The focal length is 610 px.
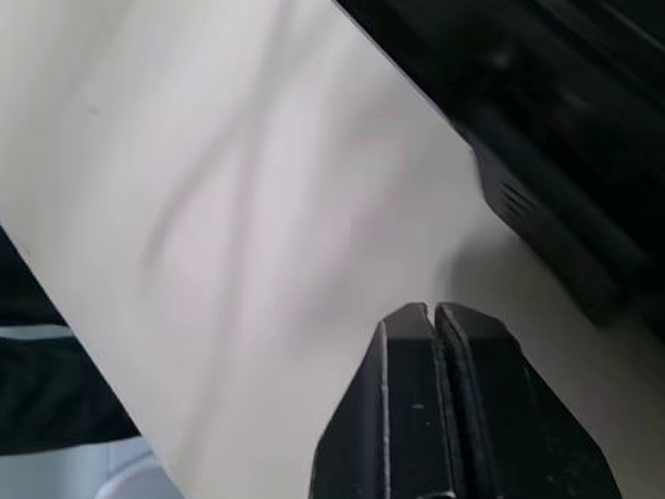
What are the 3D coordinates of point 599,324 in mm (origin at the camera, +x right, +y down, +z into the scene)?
(39, 11, 87)

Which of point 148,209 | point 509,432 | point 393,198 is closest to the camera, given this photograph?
point 509,432

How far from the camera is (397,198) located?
12.3 cm

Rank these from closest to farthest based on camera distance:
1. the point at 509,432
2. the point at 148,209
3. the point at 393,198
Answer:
1. the point at 509,432
2. the point at 393,198
3. the point at 148,209

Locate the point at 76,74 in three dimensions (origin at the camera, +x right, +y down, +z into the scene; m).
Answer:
(-0.079, -0.054, 0.191)

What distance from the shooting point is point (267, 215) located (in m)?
0.139

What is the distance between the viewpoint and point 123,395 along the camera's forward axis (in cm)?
14.8

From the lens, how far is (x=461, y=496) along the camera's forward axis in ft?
0.191

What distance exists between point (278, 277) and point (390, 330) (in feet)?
0.196

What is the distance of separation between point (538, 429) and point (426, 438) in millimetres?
13

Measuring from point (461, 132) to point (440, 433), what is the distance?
4.0 centimetres

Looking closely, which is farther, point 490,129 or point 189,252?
point 189,252

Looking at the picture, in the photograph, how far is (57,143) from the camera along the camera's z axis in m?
0.189

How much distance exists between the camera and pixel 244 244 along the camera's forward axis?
0.462 feet

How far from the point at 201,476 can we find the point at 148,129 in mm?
93

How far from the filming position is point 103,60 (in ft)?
0.607

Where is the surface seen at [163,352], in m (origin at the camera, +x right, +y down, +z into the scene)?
(-0.040, 0.025, 0.146)

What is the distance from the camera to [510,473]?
0.059 metres

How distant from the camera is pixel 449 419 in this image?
0.215ft

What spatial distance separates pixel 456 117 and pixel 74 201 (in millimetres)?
132

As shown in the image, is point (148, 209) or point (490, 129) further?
point (148, 209)

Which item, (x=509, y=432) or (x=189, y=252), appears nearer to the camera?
(x=509, y=432)
